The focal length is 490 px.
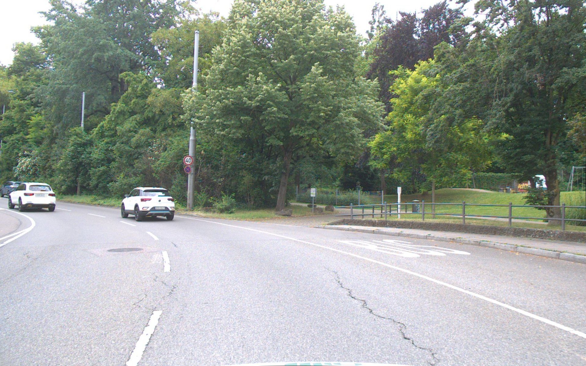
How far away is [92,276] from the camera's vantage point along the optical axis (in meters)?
8.67

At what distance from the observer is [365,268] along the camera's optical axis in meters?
9.35

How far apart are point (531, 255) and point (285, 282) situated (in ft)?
21.0

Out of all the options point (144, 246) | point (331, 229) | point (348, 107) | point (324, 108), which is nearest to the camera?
point (144, 246)

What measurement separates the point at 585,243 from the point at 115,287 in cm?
1111

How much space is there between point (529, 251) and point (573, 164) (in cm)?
6081

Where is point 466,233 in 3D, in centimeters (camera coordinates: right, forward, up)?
(526, 1541, -161)

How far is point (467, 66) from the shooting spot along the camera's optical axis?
16597mm

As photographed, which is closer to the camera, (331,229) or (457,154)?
(331,229)

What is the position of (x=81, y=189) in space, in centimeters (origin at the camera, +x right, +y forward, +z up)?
(-1955, 4445, -83)

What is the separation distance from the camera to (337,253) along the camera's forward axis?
11.5m

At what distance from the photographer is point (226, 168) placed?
3431 centimetres

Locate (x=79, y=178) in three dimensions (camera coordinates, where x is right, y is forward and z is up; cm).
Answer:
(-1970, 4447, 11)

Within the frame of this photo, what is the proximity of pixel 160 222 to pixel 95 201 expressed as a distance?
1855cm

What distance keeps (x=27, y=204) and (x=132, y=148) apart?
1256 centimetres

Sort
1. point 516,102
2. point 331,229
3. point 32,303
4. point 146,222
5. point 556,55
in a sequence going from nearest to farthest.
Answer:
point 32,303 < point 556,55 < point 516,102 < point 331,229 < point 146,222

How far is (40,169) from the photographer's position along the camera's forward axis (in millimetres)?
52942

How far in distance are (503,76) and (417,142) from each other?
6689mm

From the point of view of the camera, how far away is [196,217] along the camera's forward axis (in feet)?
88.3

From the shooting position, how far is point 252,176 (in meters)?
32.0

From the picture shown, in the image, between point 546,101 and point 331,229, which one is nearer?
point 546,101

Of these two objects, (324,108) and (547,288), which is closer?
(547,288)

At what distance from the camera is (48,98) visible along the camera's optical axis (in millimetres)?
50658
